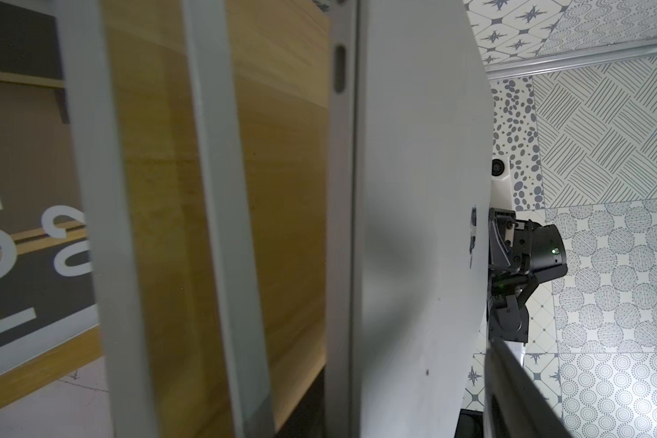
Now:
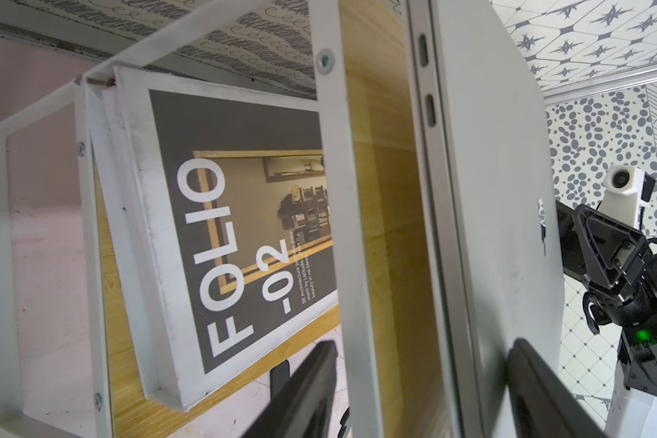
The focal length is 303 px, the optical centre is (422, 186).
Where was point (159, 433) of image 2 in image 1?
out of view
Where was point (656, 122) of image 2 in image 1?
[538, 110]
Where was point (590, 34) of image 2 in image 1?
[484, 16]
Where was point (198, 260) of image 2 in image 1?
out of view
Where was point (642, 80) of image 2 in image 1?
[529, 71]
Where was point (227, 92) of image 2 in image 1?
out of view
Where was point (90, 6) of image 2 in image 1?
out of view
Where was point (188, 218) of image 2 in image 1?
out of view
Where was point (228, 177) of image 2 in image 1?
out of view
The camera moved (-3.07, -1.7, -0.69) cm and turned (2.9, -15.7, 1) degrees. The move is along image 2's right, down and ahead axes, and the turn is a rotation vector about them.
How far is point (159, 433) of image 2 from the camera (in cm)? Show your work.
In image 1: out of view, so can't triangulate
Depth ~ 17.4 cm
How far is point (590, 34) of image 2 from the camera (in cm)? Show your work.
In image 1: (484, 16)
Lens distortion: small, but non-square pixels can throw off triangulation
Depth ~ 45.9 cm
